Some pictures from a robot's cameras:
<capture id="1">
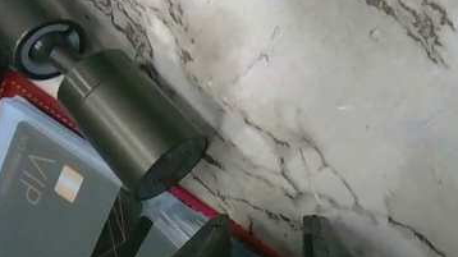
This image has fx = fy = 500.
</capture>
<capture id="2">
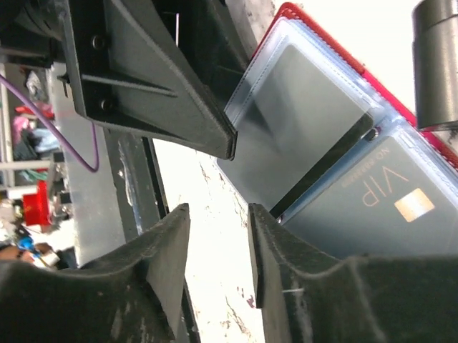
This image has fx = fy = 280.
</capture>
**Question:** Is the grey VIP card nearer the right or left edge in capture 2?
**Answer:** right

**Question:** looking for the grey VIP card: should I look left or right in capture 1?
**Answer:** left

